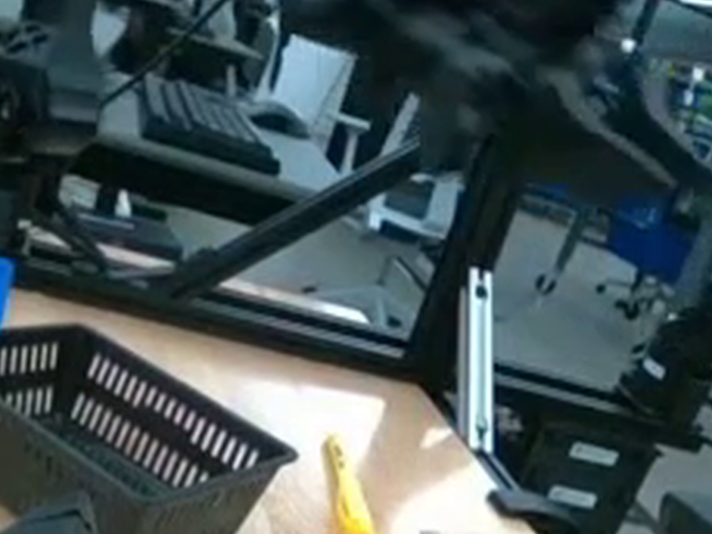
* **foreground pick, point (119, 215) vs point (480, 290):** Point (480, 290)
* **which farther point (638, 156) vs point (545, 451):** Point (545, 451)
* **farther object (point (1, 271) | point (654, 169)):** Point (1, 271)
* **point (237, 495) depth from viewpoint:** 44.0 cm
